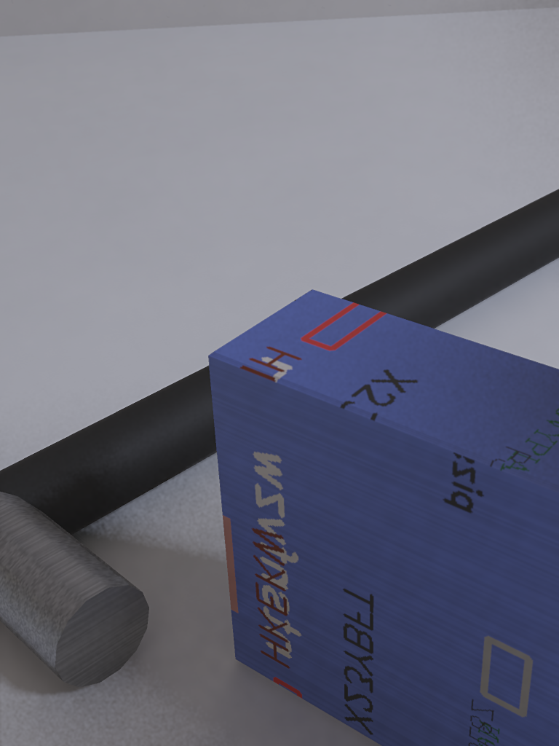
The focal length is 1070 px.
From where the picture was taken, the spot at 322,422 is about 201mm away.
For the spot at 250,391 versus the spot at 182,147, the deeper object is the spot at 182,147.
Of the spot at 360,492 and the spot at 105,275, nearest the camera position is the spot at 360,492.
From where the picture was taken, the spot at 401,458 is about 192mm away.
The actual distance between the spot at 322,422 and the spot at 401,458 is close to 18mm.
